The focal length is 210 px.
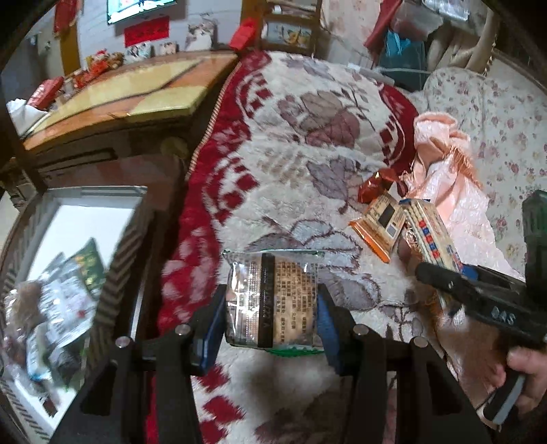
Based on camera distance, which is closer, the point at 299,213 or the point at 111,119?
the point at 299,213

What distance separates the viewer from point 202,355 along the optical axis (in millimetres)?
67

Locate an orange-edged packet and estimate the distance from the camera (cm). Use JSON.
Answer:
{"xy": [376, 225], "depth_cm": 23.6}

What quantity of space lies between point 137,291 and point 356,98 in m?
0.520

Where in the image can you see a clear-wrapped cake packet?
[274, 290]

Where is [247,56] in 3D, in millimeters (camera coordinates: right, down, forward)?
(-61, -479, 405)

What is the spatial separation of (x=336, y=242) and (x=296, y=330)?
6.19 inches

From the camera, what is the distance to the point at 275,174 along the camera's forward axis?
11.21 inches

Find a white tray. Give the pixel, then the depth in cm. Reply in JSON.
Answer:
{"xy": [103, 212], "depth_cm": 21.0}

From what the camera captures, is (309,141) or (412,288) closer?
(412,288)

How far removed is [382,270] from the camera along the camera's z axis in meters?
0.225

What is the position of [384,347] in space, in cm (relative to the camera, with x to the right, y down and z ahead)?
(4.3, 4.2, 6.3)

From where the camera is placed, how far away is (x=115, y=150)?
1.474ft

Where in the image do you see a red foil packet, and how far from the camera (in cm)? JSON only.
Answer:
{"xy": [376, 188], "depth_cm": 27.1}

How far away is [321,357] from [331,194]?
0.684 feet

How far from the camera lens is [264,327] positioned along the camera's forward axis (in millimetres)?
94

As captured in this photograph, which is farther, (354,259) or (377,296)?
(354,259)

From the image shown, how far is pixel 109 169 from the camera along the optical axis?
0.256m

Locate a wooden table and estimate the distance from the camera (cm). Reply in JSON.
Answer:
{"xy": [130, 89], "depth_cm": 46.7}

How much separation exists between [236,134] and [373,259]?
31.5 cm

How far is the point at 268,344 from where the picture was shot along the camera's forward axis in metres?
0.092

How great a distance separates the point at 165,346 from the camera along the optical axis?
6.3cm
